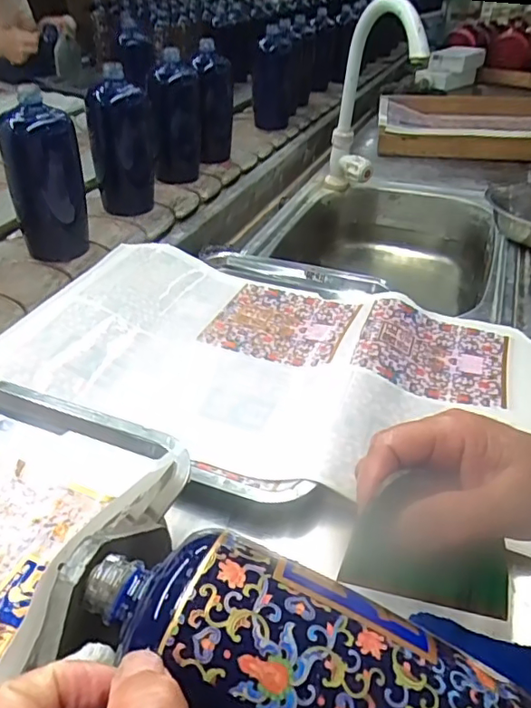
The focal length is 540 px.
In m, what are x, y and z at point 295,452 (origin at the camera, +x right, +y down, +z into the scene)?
(0.024, 0.077, 0.427)

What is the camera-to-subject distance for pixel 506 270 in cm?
69.3

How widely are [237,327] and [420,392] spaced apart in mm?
204

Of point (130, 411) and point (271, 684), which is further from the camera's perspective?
point (130, 411)

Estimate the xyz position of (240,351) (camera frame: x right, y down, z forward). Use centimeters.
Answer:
(-2.5, -0.2, 55.1)

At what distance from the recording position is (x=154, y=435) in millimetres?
373

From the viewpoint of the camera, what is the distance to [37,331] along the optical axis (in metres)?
0.527

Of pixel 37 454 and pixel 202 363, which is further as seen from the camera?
pixel 202 363

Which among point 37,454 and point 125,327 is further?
point 125,327

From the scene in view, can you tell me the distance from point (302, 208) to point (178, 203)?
223 millimetres

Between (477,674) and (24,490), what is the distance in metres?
0.290

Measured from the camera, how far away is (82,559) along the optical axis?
9.06 inches

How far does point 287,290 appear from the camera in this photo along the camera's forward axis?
648 millimetres

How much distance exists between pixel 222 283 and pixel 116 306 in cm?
14.3

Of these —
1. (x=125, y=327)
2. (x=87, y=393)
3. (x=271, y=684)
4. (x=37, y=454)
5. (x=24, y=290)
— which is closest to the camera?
(x=271, y=684)

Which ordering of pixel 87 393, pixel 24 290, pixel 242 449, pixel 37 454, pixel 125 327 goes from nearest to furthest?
pixel 37 454
pixel 242 449
pixel 87 393
pixel 125 327
pixel 24 290

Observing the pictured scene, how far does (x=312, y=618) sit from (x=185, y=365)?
0.359 meters

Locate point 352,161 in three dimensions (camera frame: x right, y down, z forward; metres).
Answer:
(0.149, -0.327, 0.923)

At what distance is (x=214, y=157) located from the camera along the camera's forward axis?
98.7 cm

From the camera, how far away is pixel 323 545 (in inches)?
15.93

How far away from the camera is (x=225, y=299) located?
0.650 metres

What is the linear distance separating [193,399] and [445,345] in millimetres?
262

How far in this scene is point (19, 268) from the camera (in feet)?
2.164
